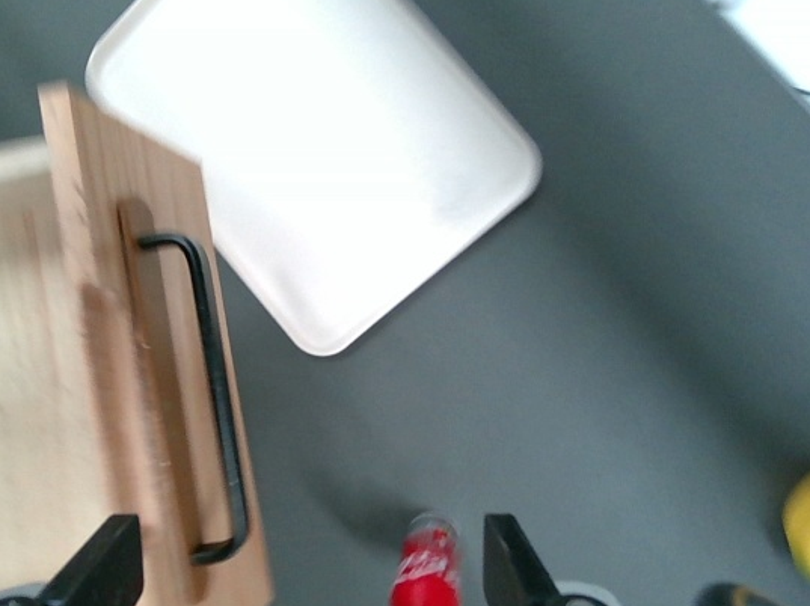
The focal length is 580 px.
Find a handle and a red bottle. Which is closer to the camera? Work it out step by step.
Handle: pixel (217, 385), depth ≈ 22.7 cm
Red bottle: pixel (424, 596), depth ≈ 42.5 cm
Compare the depths: 22.7 < 42.5
Closer: handle
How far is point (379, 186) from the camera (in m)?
0.541
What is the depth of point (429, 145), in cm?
53.1
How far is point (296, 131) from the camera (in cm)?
55.2
